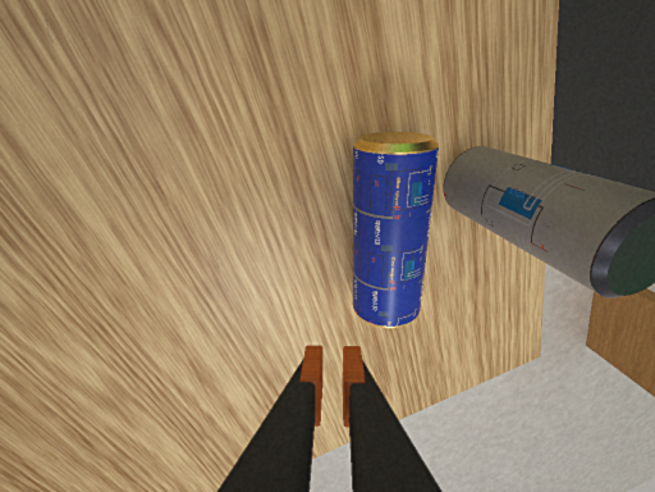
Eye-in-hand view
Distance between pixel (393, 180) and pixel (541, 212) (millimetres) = 81 mm
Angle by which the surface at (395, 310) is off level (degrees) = 9°
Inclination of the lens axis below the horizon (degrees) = 60°
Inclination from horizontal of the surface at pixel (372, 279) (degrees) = 48°
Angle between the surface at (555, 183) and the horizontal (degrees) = 90°
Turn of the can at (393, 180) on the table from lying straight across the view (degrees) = 88°
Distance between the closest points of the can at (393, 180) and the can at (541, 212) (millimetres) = 27 mm
